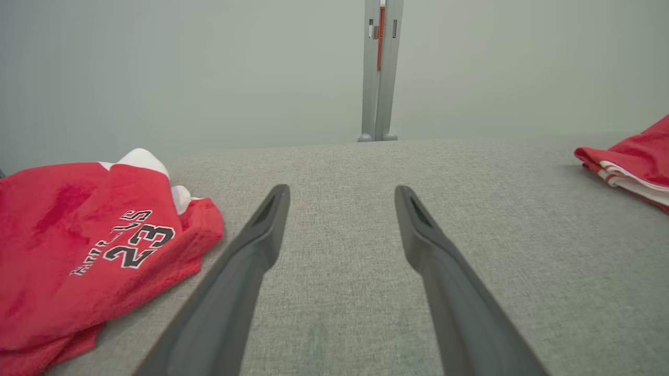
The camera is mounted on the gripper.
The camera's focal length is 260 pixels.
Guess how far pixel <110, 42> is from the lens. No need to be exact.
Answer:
508 mm
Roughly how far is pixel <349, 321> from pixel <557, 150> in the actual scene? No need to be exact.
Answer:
347 mm
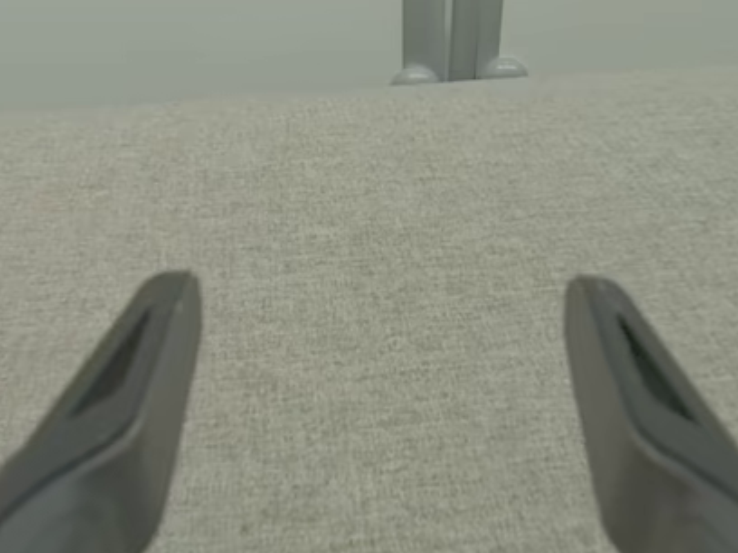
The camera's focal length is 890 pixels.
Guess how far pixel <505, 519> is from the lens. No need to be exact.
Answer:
170 mm
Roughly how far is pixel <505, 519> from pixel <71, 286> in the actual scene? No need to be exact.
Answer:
129 mm
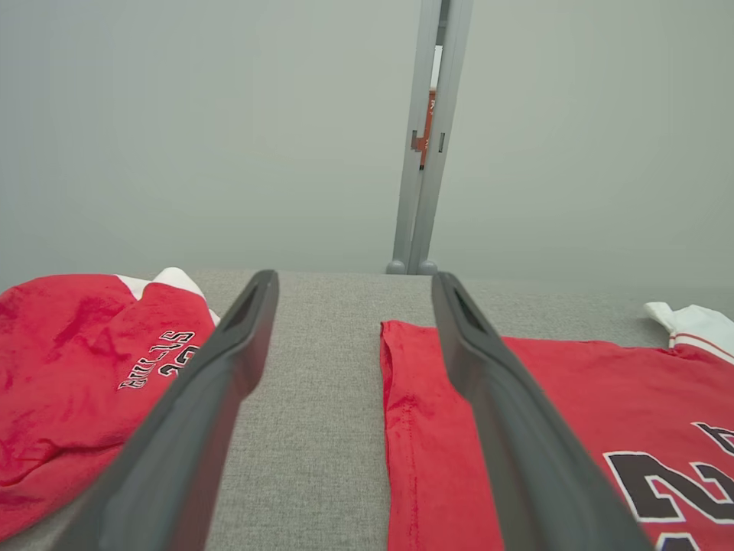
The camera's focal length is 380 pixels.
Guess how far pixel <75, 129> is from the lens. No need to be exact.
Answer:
604 mm
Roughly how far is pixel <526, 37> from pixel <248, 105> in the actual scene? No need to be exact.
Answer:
483 mm
